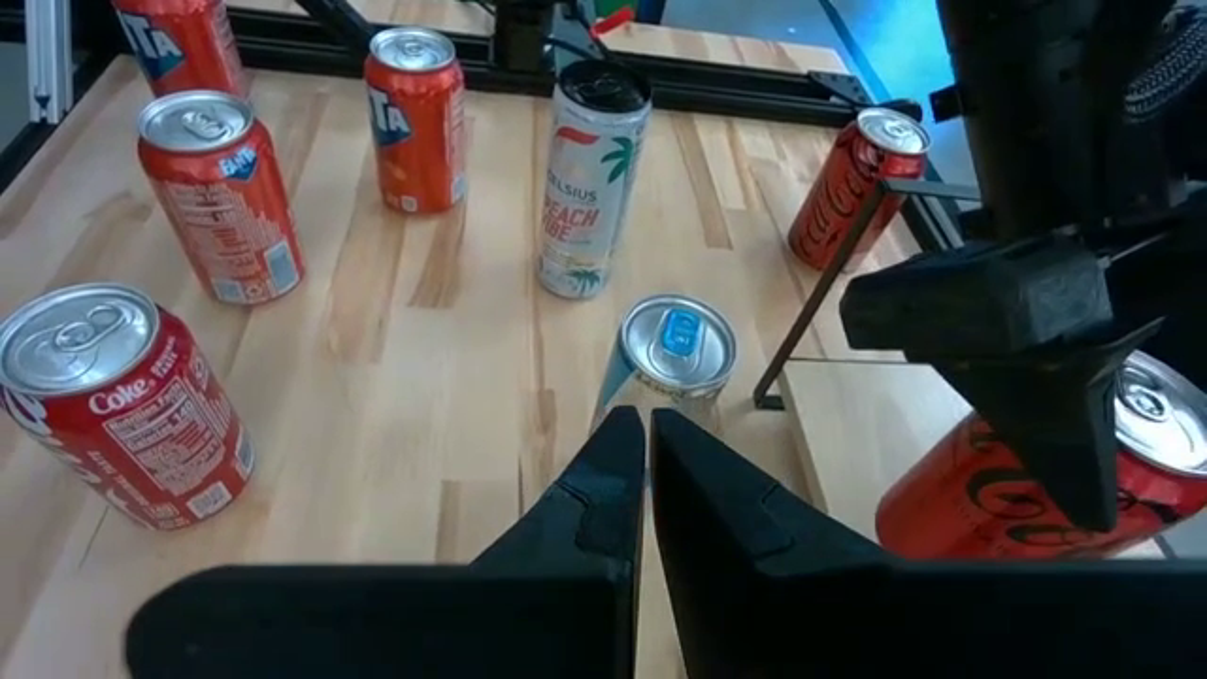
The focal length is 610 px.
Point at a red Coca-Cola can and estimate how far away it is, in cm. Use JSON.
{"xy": [110, 389], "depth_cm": 22.6}
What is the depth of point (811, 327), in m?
0.469
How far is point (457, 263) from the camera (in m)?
0.453
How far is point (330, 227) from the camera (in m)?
0.458
